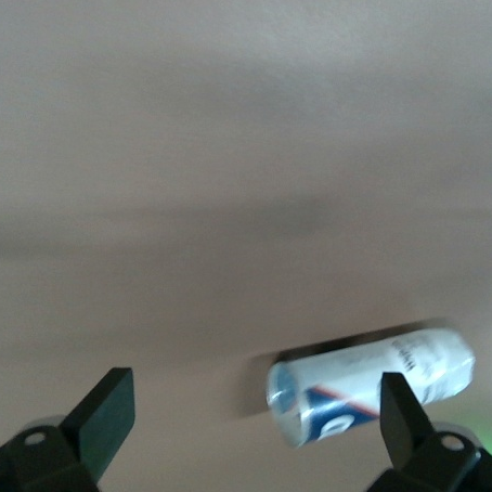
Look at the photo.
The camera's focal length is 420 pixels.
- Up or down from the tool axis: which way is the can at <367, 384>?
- Down.
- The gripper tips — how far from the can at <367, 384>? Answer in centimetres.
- 24.7 centimeters.
